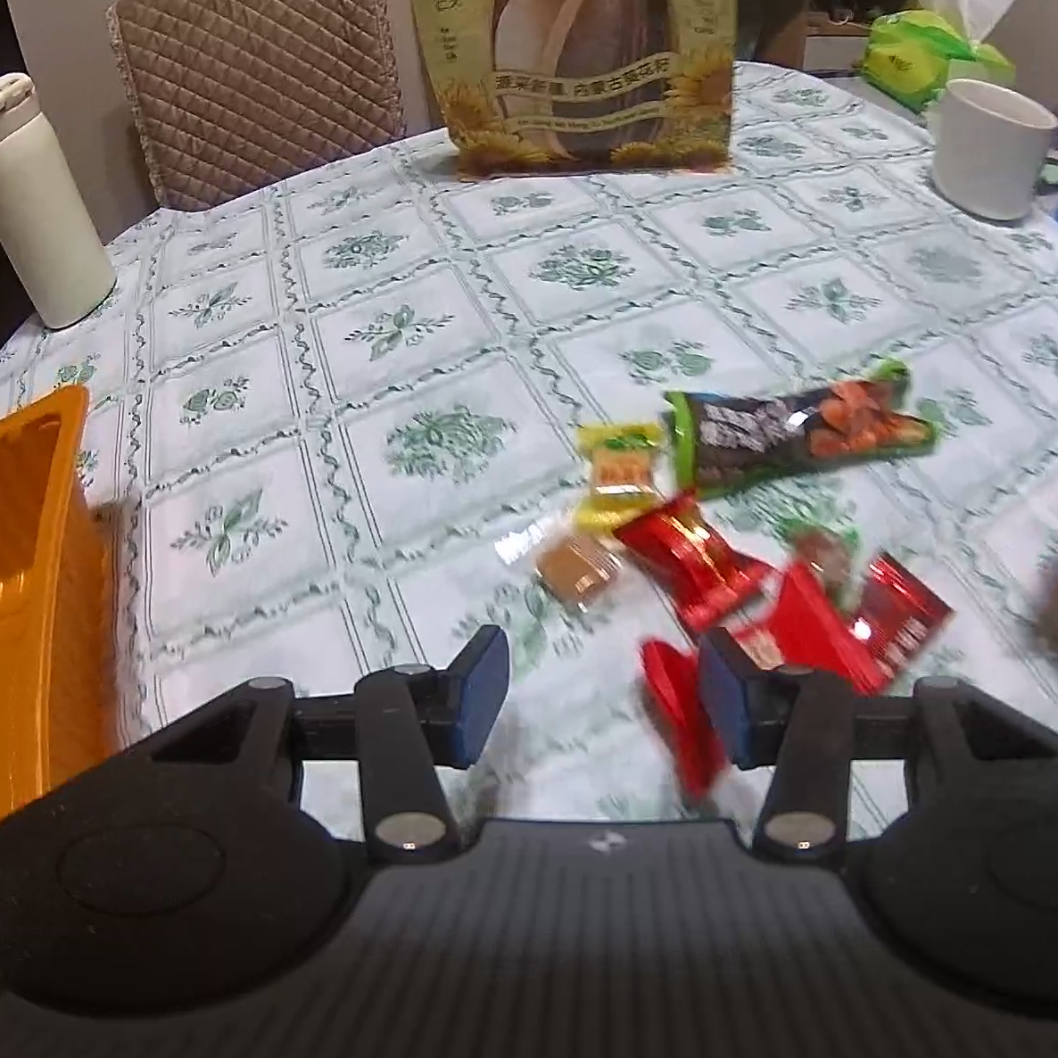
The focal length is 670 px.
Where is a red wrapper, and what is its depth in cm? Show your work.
Position in the image: (710, 580)
Endpoints: (659, 506), (736, 608)
Size in the image = sqrt((736 - 659)^2 + (608 - 506)^2) = 128 px
Actual size ≈ 4.2 cm
Depth = focal length * actual size / size in the image = 670 * 4.2 / 128 = 22.0 cm
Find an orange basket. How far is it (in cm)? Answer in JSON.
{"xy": [45, 652], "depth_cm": 13.3}
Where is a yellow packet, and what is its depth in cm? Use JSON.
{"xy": [621, 455], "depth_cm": 24.3}
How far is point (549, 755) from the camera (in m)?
0.19
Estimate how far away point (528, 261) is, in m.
0.34
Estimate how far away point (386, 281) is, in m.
0.34
